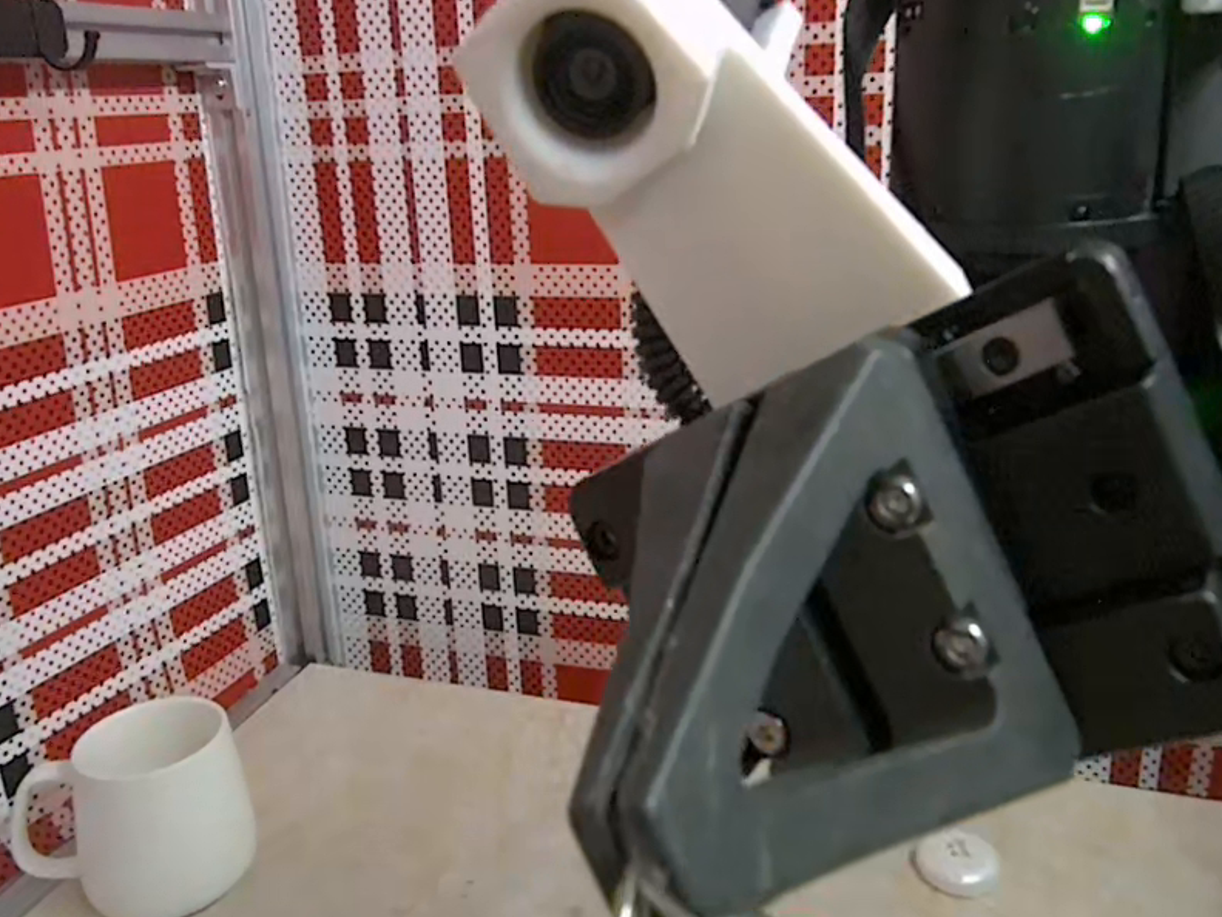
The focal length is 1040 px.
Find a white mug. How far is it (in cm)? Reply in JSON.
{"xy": [155, 764], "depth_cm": 60.6}
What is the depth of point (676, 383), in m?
0.202
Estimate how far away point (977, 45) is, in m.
0.211
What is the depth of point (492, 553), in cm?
84.3
